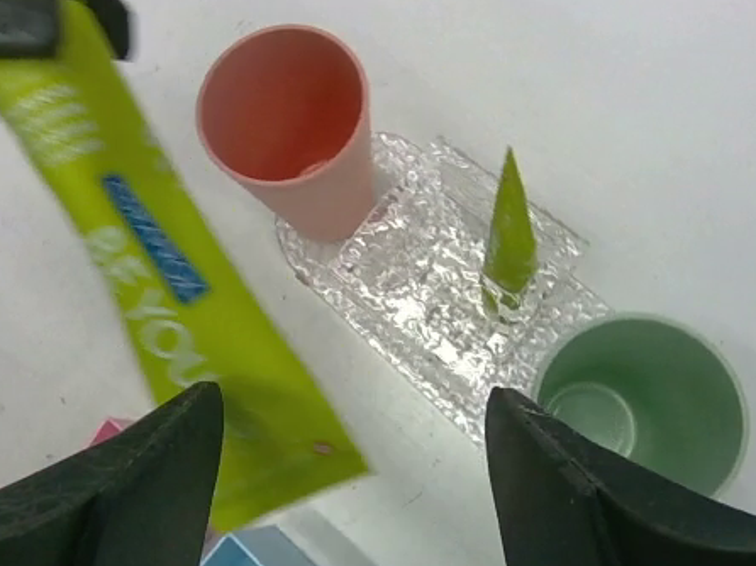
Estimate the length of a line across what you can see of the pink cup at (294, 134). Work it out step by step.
Actual span ≈ 8.4 cm
Opposite edges: (203, 139), (369, 130)
Span in the image = √((369 - 203)² + (139 - 130)²) = 166 px
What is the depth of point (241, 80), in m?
0.355
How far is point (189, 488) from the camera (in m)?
0.124
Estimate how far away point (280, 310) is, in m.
0.445
